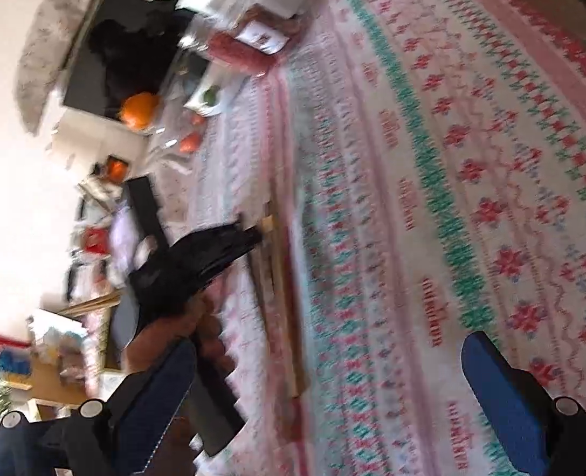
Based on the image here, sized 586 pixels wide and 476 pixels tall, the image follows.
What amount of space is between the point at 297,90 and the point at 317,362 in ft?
1.03

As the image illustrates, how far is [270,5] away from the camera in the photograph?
1.348ft

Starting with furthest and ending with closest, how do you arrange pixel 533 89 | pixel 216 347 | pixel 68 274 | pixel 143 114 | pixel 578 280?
pixel 68 274 → pixel 143 114 → pixel 216 347 → pixel 533 89 → pixel 578 280

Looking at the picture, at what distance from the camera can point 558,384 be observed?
0.10 meters

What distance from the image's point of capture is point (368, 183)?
0.24 meters

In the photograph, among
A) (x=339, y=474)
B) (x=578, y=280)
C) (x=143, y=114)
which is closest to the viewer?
(x=578, y=280)

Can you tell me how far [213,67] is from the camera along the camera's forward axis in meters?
0.51

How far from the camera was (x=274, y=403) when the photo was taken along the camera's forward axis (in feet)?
0.90

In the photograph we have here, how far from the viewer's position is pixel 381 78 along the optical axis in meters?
0.26

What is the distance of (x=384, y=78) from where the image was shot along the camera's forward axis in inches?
9.94

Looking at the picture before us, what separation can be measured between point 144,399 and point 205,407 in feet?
0.47

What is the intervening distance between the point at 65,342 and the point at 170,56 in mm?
1463

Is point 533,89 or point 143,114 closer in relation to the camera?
point 533,89

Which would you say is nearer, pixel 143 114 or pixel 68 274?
pixel 143 114

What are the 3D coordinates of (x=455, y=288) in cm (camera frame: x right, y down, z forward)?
(8.5, 2.6, 15.9)

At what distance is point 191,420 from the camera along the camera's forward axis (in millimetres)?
204

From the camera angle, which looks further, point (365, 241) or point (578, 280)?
point (365, 241)

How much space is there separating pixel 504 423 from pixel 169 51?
836 millimetres

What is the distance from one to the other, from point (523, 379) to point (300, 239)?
23.9cm

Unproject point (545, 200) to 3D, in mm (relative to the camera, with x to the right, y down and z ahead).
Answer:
(119, -19, 124)

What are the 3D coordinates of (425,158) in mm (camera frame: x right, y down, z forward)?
(84, -52, 198)

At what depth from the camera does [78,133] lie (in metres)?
0.74

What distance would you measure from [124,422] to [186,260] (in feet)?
0.56
